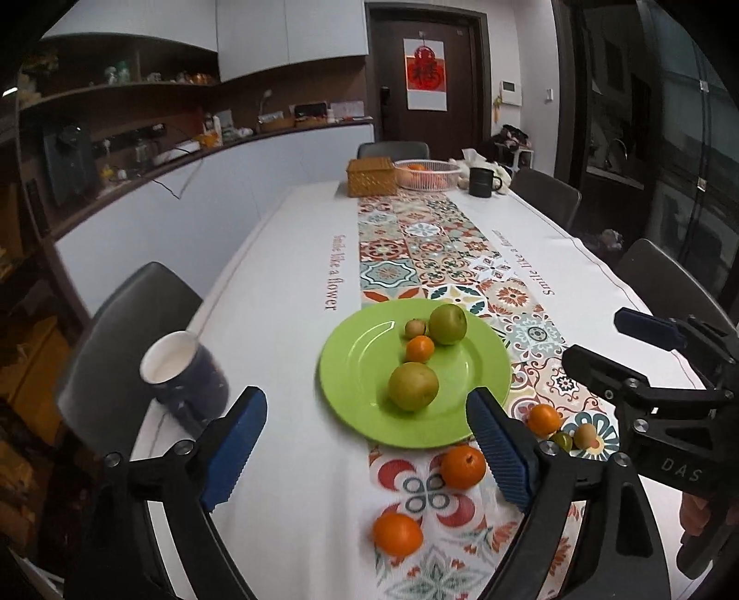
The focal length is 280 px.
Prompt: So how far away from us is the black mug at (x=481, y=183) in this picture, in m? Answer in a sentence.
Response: The estimated depth of the black mug at (x=481, y=183) from the camera is 0.834 metres.

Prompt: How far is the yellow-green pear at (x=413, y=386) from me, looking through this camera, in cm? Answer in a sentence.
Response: Seen from the camera, the yellow-green pear at (x=413, y=386) lies at a depth of 26.2 centimetres.

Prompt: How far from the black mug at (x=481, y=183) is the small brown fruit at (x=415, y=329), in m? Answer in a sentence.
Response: A straight line from the small brown fruit at (x=415, y=329) to the black mug at (x=481, y=183) would be 0.742 metres long.

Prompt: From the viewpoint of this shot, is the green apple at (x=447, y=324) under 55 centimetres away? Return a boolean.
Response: True

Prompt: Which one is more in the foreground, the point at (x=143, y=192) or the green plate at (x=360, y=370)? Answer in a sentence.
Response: In this photo, of the point at (x=143, y=192) and the green plate at (x=360, y=370), the one closer to the camera is the green plate at (x=360, y=370).

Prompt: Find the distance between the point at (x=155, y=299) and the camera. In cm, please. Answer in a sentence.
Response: In camera coordinates, the point at (x=155, y=299) has a depth of 41.6 centimetres.

